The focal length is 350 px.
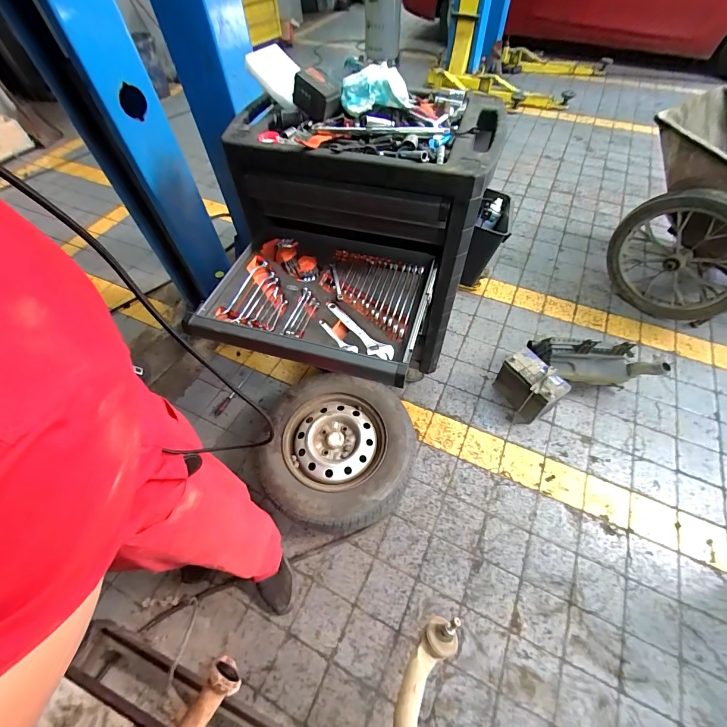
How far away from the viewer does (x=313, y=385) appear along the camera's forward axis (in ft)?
4.72

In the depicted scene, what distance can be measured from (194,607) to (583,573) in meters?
1.29

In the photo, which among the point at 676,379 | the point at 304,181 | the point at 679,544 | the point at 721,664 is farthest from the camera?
the point at 676,379

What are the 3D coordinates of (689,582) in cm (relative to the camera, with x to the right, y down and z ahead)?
(106.2, 71.5, 114.6)

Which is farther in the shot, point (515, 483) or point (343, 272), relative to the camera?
point (515, 483)

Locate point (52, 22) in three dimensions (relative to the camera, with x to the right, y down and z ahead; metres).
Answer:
(-0.801, -0.878, 0.904)

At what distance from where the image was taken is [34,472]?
13.6 cm

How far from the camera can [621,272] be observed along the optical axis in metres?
1.85

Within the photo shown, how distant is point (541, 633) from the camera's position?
1.08 metres

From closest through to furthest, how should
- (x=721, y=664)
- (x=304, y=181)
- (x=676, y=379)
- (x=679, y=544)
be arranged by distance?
(x=304, y=181)
(x=721, y=664)
(x=679, y=544)
(x=676, y=379)

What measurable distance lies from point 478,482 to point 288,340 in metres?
0.97

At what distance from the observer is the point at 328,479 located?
1.24 m

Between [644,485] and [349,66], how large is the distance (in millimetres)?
1770

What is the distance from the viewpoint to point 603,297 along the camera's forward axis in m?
1.95

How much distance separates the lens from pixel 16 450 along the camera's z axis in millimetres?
129

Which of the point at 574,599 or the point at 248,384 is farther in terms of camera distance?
the point at 248,384

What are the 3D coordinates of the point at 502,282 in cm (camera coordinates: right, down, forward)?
(78.4, -45.5, 198.3)

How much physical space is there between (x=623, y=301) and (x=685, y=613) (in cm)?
142.3

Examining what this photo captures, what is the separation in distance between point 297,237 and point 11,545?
1.11 metres

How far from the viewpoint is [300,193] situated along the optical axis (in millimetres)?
954

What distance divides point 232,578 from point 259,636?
0.20 m

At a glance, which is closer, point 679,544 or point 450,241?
point 450,241

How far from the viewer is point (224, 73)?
1296mm
